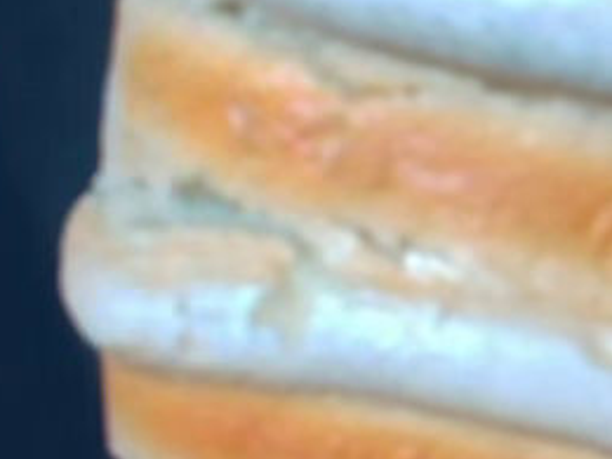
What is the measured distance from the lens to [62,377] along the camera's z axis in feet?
1.01

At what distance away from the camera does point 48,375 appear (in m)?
0.31

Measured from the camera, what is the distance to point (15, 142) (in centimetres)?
29.9

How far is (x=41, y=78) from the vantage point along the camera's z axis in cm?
29.5
